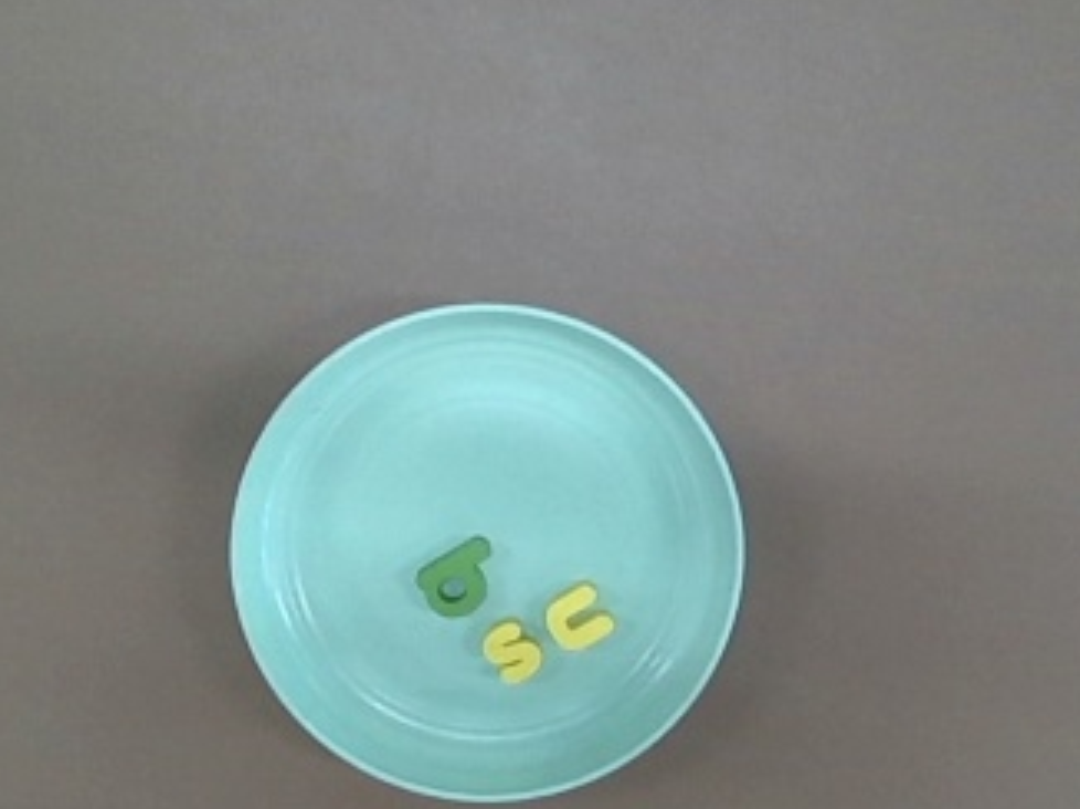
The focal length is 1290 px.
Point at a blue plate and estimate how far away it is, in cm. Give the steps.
Position in the image: (488, 515)
Endpoints: (233, 553), (743, 553)
Span in pixels = 743 - 233 = 510 px
Physical span ≈ 19.7 cm
Distance = focal length × physical span / span in pixels = 1290 × 19.7 / 510 = 49.8 cm
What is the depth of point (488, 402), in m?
0.51
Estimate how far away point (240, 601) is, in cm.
49.5
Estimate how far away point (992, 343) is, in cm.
51.2
